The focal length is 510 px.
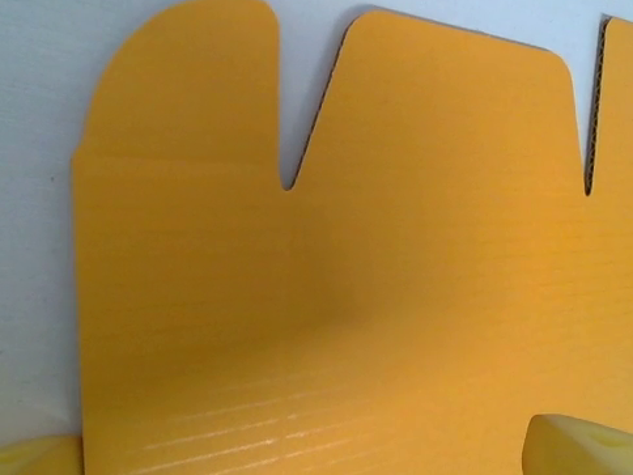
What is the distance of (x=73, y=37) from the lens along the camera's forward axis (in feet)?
0.268

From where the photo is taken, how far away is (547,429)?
3.37 inches

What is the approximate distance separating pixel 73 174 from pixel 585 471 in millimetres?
91

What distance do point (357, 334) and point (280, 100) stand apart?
5.4 centimetres

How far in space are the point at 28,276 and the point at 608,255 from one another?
16.7cm

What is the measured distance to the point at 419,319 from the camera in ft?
0.416

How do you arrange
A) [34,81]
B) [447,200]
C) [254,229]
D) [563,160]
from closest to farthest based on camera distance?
[34,81] → [254,229] → [447,200] → [563,160]

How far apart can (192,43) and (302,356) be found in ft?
0.214

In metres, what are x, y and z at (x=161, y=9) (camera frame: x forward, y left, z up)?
(0.089, 0.027, 0.039)

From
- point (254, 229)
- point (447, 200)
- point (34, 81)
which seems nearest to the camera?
point (34, 81)

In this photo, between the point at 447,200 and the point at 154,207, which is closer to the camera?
the point at 154,207

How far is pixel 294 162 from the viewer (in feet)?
0.347

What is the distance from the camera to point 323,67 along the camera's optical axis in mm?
107

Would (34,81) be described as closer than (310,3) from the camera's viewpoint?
Yes

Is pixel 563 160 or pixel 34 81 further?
pixel 563 160

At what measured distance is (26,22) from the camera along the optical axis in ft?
0.256

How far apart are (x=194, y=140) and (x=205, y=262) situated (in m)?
0.022

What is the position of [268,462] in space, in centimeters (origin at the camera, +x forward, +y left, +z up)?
(10.6, 1.0, -4.8)

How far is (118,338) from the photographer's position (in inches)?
3.46

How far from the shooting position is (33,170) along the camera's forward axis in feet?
0.263

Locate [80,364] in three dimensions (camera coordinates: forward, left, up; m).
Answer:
(0.085, 0.041, -0.022)

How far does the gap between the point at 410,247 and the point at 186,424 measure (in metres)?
0.064

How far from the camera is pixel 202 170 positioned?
94 mm
